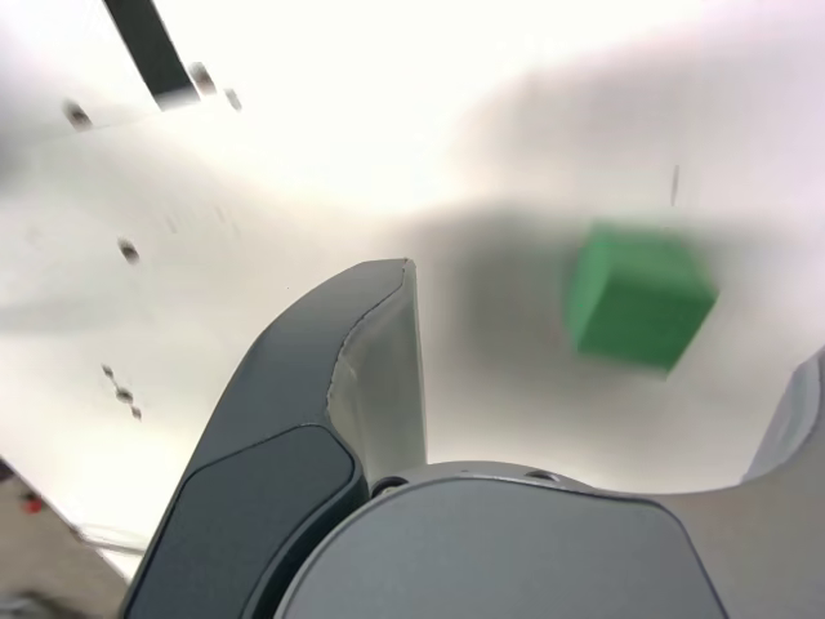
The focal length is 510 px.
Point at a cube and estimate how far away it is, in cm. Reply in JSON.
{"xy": [640, 297], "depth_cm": 18.3}
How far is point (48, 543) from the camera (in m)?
1.884
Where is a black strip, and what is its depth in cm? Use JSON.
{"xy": [161, 67], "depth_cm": 19.8}
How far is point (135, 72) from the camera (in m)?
0.201
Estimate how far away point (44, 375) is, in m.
0.325
